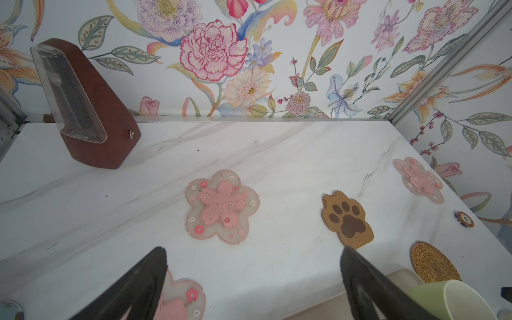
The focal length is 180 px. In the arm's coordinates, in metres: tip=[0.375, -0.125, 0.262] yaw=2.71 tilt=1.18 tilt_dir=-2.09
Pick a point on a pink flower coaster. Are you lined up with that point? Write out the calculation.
Pink flower coaster: at (223, 201)
Where the gripper would land if it went straight down: (220, 299)
Offset right in the picture: about -0.010 m
Offset up in the picture: about 0.154 m
Picture right, in the arm's axes = (cos(yaw), sin(yaw)) = (cos(2.71), sin(2.71)) = (-0.908, 0.418)
Picture up, in the arm's axes = (-sin(yaw), cos(yaw)) = (-0.418, -0.908)
Move = offset right * picture right + offset up * picture up = -0.010 * (-0.908, 0.418) + 0.154 * (-0.418, -0.908) = (-0.055, -0.144) m
Goal = tip + move = (0.375, -0.125) + (-0.055, -0.144) = (0.320, -0.269) m
Distance to move = sqrt((-0.055)^2 + (-0.144)^2) = 0.154 m
Lined up (within 0.02 m)? 0.154 >= 0.02, so no
